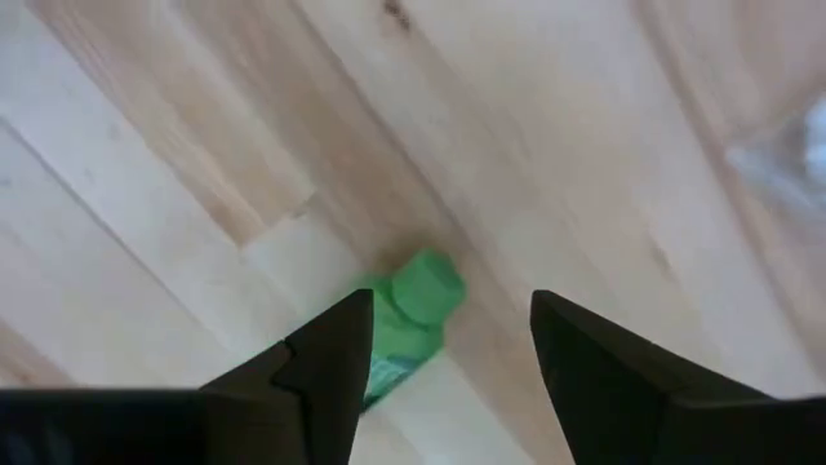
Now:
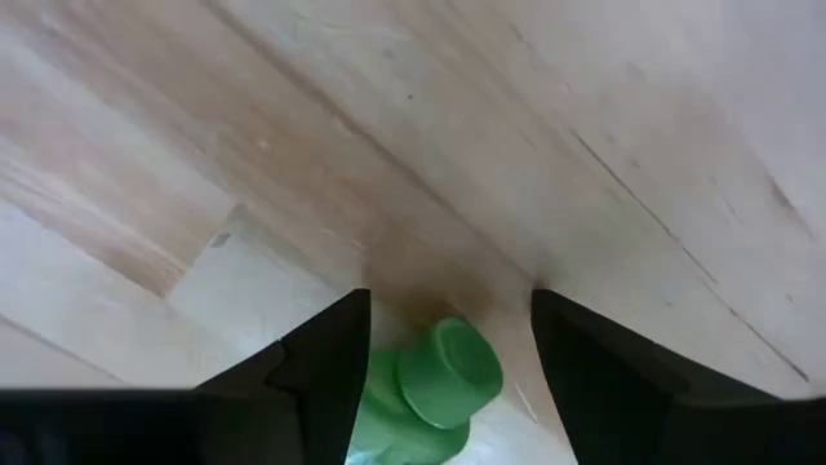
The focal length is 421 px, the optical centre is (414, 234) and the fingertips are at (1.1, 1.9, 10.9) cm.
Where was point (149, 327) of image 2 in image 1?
[224, 268]
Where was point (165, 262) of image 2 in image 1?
[253, 221]
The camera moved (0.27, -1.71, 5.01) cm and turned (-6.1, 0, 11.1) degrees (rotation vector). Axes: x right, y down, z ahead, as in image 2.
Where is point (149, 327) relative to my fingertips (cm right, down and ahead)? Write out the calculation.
Match in image 1: (224, 268)
Lens distortion: small
With the camera's turn undone = (224, 268) rotated by (6.1, 0, -11.1) degrees = (231, 259)
Parallax in x = 231 - 149 = 82 px
Pixels from centre = 231 - 414 = -183 px
Depth = (focal length * move right - pixels from centre * move ahead) / parallax = (421 * 0.27 - (-183) * 5.01) / 82 = (113.67 - (-916.83)) / 82 = 1030.5 / 82 = 12.6 cm
Right of the camera = (x - centre x) * depth / focal length = (149 - 414) * 12.6 / 421 = -7.9 cm
Down from the camera = (y - centre y) * depth / focal length = (327 - 234) * 12.6 / 421 = 2.8 cm
Offset = (right, down, depth) - fingertips = (-7.9, 2.8, 12.6) - (1.1, 1.9, 10.9) = (-9.0, 0.9, 1.7) cm
Between the fingers? no
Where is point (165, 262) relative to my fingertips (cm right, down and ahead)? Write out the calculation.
Match in image 1: (253, 221)
Lens distortion: small
With the camera's turn undone = (253, 221) rotated by (6.1, 0, -11.1) degrees = (248, 208)
Parallax in x = 248 - 165 = 83 px
Pixels from centre = 248 - 414 = -166 px
Depth = (focal length * move right - pixels from centre * move ahead) / parallax = (421 * 0.27 - (-166) * 5.01) / 83 = (113.67 - (-831.66)) / 83 = 945.33 / 83 = 11.4 cm
Right of the camera = (x - centre x) * depth / focal length = (165 - 414) * 11.4 / 421 = -6.7 cm
Down from the camera = (y - centre y) * depth / focal length = (262 - 234) * 11.4 / 421 = 0.8 cm
Offset = (right, down, depth) - fingertips = (-6.7, 0.8, 11.4) - (1.1, 1.9, 10.9) = (-7.8, -1.1, 0.5) cm
Between the fingers? no
